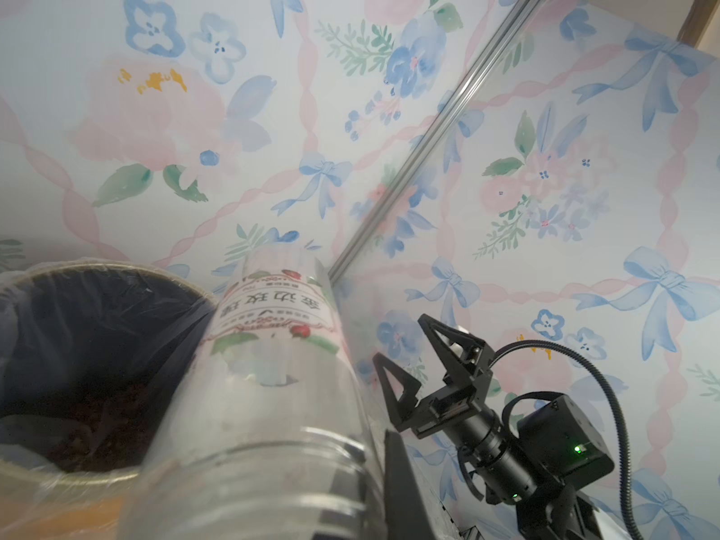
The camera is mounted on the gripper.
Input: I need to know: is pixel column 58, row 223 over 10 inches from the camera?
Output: Yes.
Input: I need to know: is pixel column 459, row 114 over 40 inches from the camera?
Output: No.
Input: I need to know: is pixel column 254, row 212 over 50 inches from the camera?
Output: No.
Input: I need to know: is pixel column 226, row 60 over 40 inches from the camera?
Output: No.
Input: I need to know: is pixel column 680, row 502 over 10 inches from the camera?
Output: Yes.
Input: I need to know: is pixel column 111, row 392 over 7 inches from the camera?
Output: Yes.
